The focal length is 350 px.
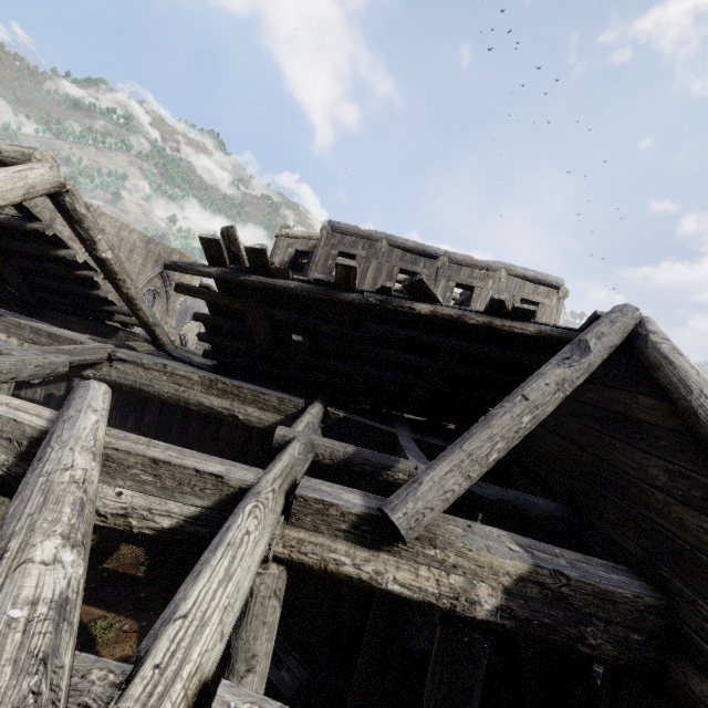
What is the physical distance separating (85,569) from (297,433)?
3.72 meters

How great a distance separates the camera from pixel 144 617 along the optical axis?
746cm

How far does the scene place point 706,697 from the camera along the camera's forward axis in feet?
10.4

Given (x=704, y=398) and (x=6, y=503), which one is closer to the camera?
(x=704, y=398)

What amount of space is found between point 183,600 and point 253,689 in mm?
2829

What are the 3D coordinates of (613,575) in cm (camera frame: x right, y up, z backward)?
(282, -241, -385)

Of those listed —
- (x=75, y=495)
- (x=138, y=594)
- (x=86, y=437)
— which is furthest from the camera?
(x=138, y=594)

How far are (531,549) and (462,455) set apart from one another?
4.33 feet

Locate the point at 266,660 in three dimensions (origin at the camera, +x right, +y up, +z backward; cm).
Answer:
(-96, -337, -388)

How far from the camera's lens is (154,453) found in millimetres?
3805

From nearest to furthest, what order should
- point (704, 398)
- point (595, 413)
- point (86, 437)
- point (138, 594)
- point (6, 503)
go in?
point (86, 437), point (704, 398), point (595, 413), point (138, 594), point (6, 503)

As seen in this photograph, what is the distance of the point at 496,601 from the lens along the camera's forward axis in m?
3.64

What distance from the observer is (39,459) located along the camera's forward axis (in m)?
2.58

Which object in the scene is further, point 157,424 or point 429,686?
point 157,424

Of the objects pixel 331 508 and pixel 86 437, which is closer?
pixel 86 437

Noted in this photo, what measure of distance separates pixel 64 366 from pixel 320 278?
4791 millimetres

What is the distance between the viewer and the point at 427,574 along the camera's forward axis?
3.69 m

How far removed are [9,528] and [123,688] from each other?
0.99m

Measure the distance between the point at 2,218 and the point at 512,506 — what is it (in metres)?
10.5

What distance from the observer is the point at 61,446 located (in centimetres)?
269

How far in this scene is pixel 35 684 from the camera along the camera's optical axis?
45.6 inches

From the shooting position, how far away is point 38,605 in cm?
142

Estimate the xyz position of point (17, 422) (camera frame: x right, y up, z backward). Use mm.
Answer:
(-3552, -717, -3732)
